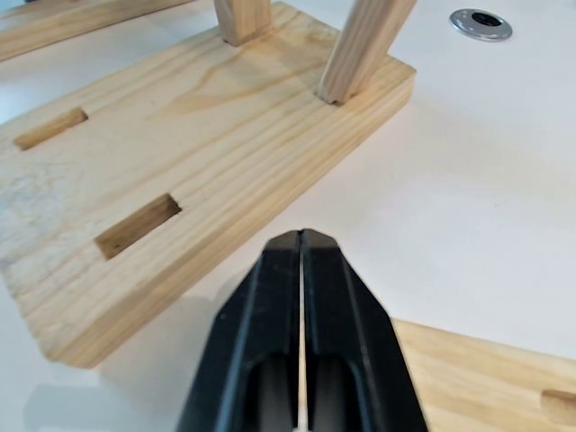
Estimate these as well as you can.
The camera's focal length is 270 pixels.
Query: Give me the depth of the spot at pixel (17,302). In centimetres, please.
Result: 10.2 cm
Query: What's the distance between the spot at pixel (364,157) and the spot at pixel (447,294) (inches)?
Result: 3.7 in
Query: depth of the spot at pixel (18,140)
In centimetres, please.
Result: 14.0 cm
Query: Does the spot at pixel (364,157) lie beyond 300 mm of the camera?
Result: no
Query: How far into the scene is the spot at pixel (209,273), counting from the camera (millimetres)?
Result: 138 mm
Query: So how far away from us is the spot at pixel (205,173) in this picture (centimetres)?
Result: 13.5 cm
